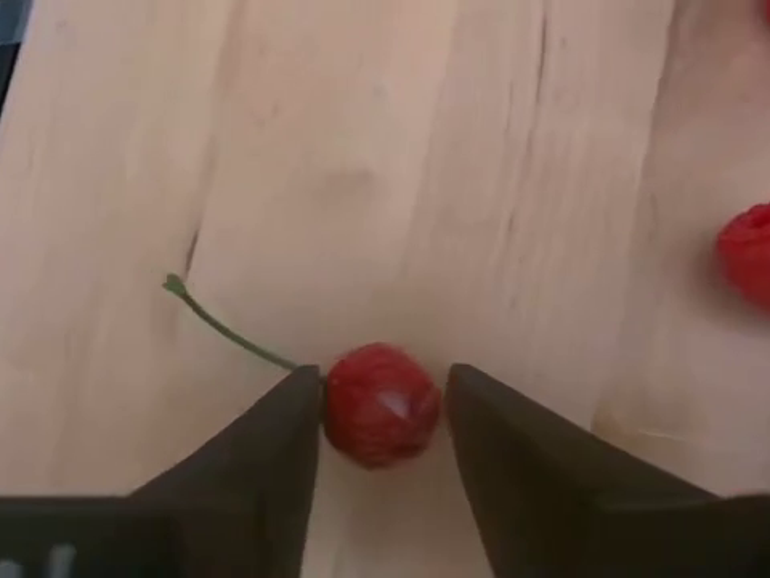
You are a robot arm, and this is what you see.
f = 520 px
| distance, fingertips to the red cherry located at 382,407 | 1.2cm |
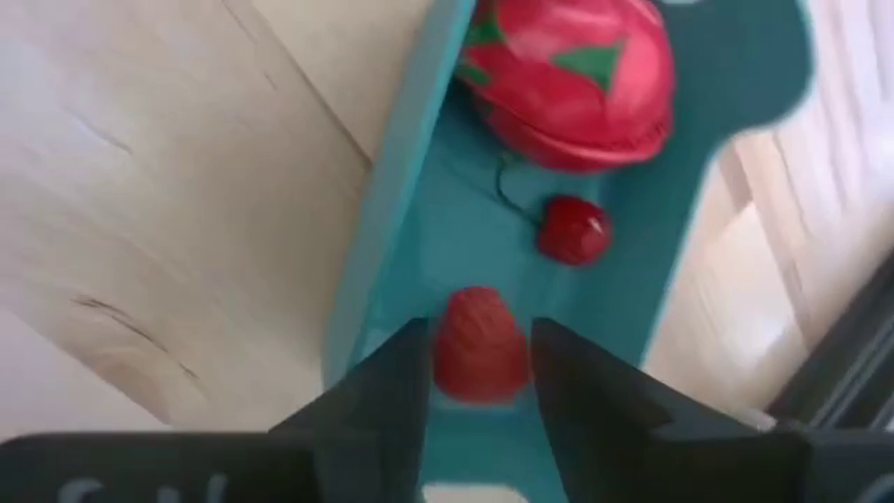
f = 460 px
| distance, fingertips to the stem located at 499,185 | 5.8cm |
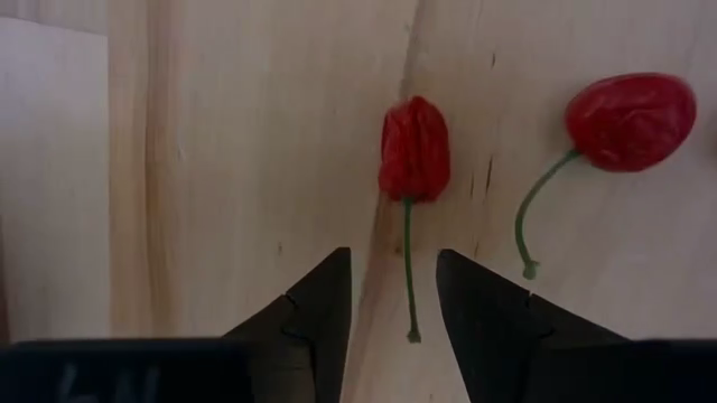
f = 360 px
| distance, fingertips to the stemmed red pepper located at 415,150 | 3.5cm |
